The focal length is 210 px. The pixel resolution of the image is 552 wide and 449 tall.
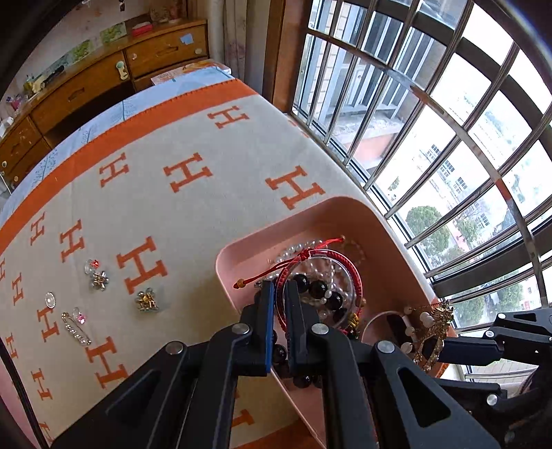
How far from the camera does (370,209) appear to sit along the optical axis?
0.516 feet

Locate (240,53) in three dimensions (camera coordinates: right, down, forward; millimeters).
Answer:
(-147, -774, 653)

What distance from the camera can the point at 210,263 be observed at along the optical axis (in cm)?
17.8

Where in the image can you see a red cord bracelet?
(348, 266)

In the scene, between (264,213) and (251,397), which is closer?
(251,397)

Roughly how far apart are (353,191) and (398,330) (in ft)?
0.501

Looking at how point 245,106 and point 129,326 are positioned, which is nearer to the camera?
point 129,326

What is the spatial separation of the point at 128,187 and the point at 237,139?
5.71 inches

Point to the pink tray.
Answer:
(228,266)

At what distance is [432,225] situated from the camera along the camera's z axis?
0.458 m

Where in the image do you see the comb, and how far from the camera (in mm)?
[433,332], 117 mm

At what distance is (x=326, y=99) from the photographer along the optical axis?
27.93 inches

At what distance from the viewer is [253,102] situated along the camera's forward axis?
278mm

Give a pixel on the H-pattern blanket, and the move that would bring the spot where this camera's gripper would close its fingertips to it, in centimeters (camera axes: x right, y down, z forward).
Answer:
[207,138], offset (-8.4, -15.5, 10.7)

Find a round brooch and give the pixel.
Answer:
[50, 299]

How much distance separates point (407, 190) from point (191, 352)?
2.040 feet

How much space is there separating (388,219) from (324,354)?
2.136 ft

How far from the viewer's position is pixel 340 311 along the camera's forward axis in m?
0.152

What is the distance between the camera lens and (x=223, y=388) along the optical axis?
0.160 feet

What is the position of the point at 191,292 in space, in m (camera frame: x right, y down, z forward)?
(-0.070, 0.049, 0.166)

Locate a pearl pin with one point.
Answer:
(76, 328)

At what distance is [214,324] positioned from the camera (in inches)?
6.17

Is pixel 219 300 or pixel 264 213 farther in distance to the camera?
pixel 264 213
